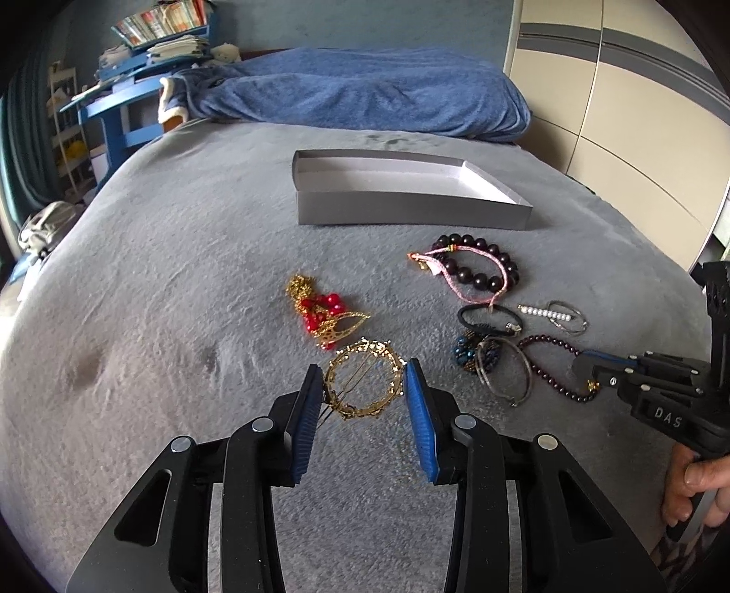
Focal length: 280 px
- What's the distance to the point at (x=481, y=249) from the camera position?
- 269 millimetres
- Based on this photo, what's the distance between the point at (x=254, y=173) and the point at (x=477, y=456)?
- 453 millimetres
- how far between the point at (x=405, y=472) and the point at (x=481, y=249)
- 227 millimetres
